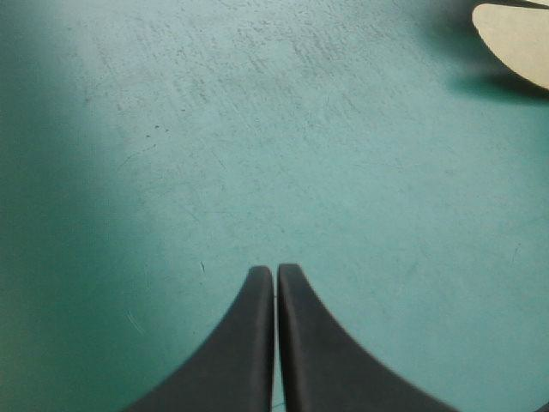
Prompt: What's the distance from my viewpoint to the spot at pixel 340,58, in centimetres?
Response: 45 centimetres.

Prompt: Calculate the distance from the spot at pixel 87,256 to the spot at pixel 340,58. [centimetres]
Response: 31 centimetres.

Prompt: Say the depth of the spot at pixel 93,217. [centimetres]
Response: 32 centimetres.

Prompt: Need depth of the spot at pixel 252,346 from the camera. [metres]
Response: 0.08 metres.

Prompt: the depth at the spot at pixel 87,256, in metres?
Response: 0.30 metres.

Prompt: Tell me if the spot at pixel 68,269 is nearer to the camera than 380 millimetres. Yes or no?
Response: Yes.

